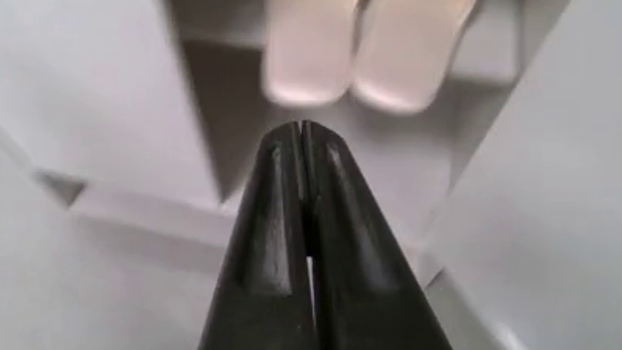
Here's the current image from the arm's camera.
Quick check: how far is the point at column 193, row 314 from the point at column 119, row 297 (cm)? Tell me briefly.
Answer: ~11.5cm
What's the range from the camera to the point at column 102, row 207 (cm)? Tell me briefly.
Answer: The depth is 76.6cm.
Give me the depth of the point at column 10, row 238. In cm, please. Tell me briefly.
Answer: The depth is 76.9cm.
